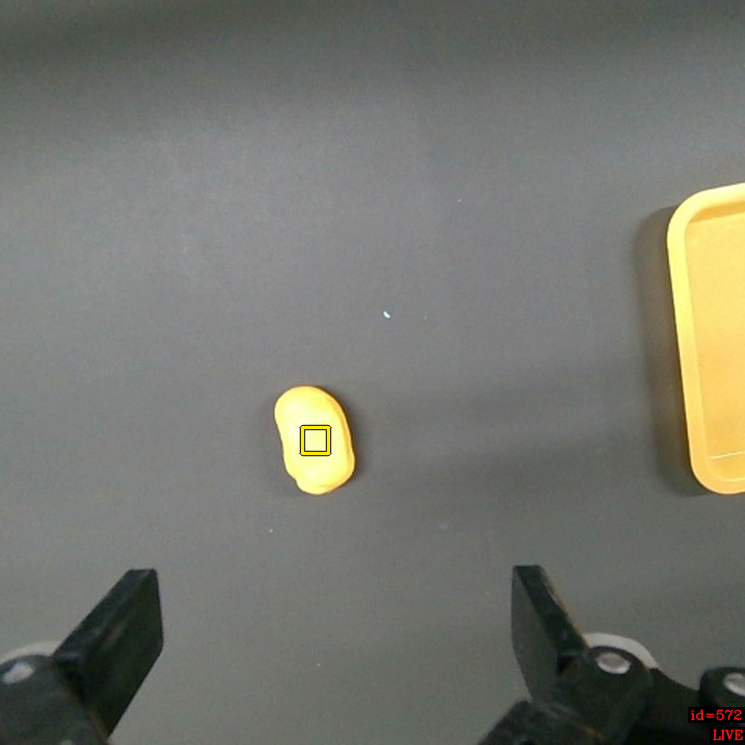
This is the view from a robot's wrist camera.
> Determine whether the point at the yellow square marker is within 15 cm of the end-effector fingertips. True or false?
false
